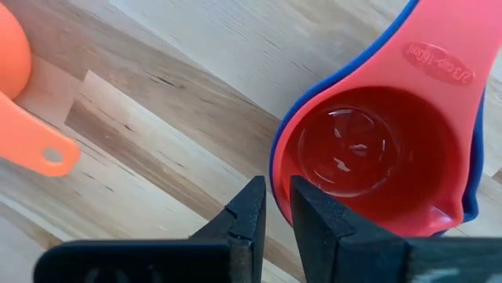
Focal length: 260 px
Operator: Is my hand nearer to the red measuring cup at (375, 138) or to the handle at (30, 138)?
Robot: the red measuring cup
